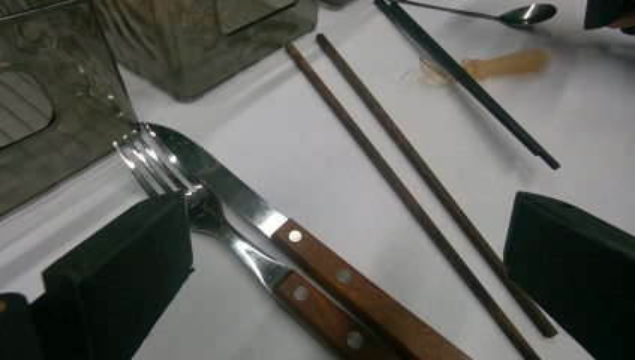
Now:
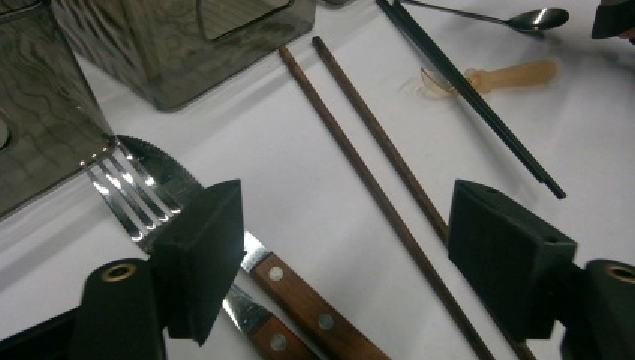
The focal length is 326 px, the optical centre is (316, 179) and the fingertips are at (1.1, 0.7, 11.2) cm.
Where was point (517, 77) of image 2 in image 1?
[510, 65]
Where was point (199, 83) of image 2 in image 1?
[214, 76]
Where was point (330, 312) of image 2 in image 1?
[347, 268]
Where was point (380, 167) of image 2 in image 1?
[385, 146]
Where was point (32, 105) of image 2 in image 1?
[70, 93]
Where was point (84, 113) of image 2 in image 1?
[114, 102]
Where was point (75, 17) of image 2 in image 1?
[102, 17]
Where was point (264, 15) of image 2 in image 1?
[273, 13]
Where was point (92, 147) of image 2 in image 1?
[118, 133]
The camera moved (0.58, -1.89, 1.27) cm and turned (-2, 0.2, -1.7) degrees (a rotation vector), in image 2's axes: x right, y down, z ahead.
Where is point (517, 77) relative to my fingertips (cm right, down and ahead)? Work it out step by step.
Match in image 1: (510, 65)
Lens distortion: small
Without the rotation = (510, 65) rotated by (2, -0.2, 1.7) degrees = (514, 58)
Parallax in y = 58 − 77 = -19 px
Pixels from centre = 58 − 179 = -121 px
Depth = (focal length × move down − pixels from centre × move ahead) ÷ parallax = (326 × (-1.89) − (-121) × 1.27) ÷ (-19) = (-616.14 − (-153.67)) ÷ (-19) = -462.47 ÷ (-19) = 24.3 cm
Right of the camera ≈ 15.2 cm
Down from the camera ≈ -7.7 cm
From the fingertips = (right, down, depth) − fingertips = (15.2, -7.7, 24.3) − (1.1, 0.7, 11.2) = (14.1, -8.4, 13.1) cm
If I closed now, would that point be between the fingertips? no
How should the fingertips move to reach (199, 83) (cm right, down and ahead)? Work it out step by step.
Match in image 1: (214, 76)
Lens distortion: small
Without the rotation = (214, 76) rotated by (2, -0.2, 1.7) degrees = (215, 60)
Parallax in y = 60 − 83 = -23 px
Pixels from centre = 60 − 179 = -119 px
Depth = (focal length × move down − pixels from centre × move ahead) ÷ parallax = (326 × (-1.89) − (-119) × 1.27) ÷ (-23) = (-616.14 − (-151.13)) ÷ (-23) = -465.01 ÷ (-23) = 20.2 cm
Right of the camera = (x − centre x) × depth ÷ focal length = (199 − 316) × 20.2 ÷ 326 = -7.2 cm
Down from the camera = (y − centre y) × depth ÷ focal length = (83 − 179) × 20.2 ÷ 326 = -5.9 cm
From the fingertips = (right, down, depth) − fingertips = (-7.2, -5.9, 20.2) − (1.1, 0.7, 11.2) = (-8.3, -6.6, 9.0) cm
If I closed now, would that point be between the fingertips? no
